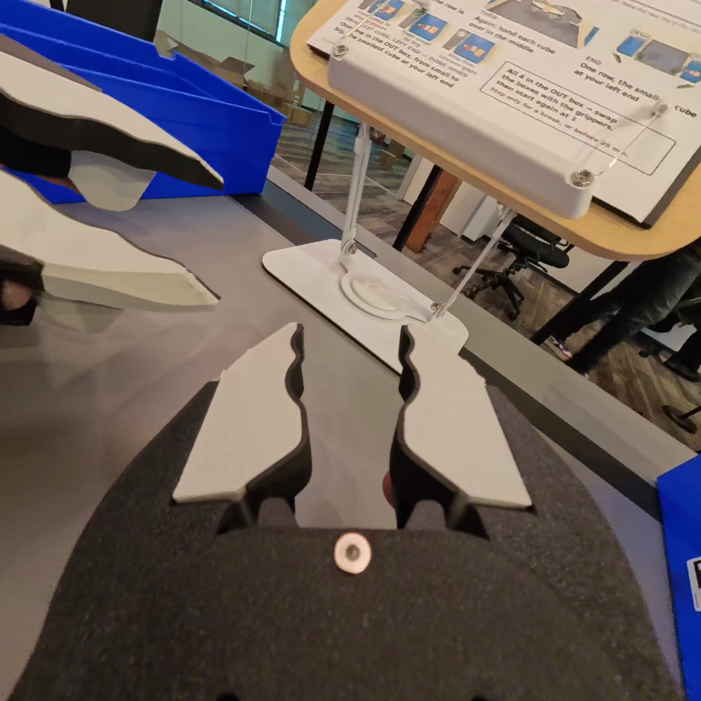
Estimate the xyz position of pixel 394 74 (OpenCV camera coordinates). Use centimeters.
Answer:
(3.0, -19.0, 20.2)

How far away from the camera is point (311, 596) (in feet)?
0.145

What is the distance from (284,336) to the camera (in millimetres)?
113

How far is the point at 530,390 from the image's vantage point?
335mm

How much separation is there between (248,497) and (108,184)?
190 millimetres

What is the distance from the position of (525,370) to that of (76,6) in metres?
1.630

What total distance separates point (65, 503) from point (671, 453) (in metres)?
0.559

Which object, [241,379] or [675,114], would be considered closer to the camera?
[241,379]

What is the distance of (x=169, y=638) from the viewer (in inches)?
1.59

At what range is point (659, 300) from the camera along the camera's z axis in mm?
1584

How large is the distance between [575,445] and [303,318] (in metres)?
0.297

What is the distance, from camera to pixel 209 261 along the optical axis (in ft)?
0.921

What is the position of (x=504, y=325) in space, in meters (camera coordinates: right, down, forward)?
(0.227, -0.037, 0.434)

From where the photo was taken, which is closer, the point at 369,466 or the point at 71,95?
the point at 71,95

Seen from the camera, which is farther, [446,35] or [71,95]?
[446,35]

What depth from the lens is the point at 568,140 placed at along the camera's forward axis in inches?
7.70

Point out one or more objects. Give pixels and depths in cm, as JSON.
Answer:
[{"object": "blue bin", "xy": [212, 125], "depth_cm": 31.3}]

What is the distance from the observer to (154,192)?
0.316m
